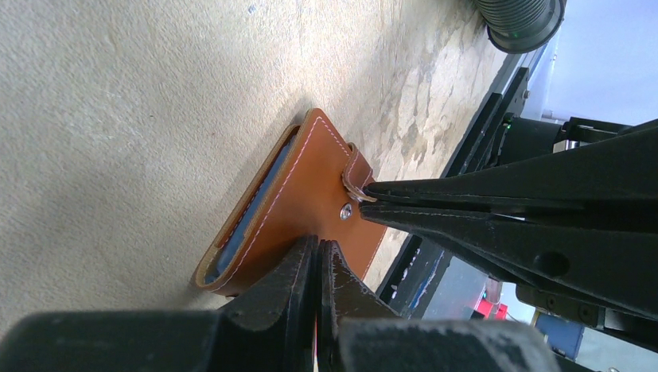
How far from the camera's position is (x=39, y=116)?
0.253 ft

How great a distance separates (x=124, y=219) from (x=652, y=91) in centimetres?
73.9

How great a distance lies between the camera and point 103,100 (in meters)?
0.086

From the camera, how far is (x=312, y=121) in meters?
0.134

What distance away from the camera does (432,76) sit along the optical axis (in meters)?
0.235

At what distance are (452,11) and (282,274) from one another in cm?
21.6

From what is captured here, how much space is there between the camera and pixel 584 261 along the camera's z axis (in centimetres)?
9.4

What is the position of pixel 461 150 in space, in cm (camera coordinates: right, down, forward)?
(13.9, -3.7, 35.3)

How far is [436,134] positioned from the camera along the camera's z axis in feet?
0.901

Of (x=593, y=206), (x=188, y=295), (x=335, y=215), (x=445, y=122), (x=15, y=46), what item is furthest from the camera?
(x=445, y=122)

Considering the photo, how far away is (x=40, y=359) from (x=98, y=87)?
0.073 meters

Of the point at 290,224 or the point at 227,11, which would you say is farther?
the point at 290,224

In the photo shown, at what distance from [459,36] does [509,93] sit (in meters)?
0.190

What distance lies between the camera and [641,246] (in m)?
0.084

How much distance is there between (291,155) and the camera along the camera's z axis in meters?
0.130

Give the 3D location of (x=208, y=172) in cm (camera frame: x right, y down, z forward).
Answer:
(-4.1, -0.5, 11.6)

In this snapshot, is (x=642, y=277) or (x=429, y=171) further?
(x=429, y=171)

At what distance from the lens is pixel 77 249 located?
9.1cm

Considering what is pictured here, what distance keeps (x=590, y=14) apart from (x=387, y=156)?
52.7cm

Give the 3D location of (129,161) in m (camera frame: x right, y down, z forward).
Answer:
(-0.055, -0.007, 0.095)

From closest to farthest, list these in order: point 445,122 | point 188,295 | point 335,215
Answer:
point 188,295
point 335,215
point 445,122

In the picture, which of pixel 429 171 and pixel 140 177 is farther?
pixel 429 171
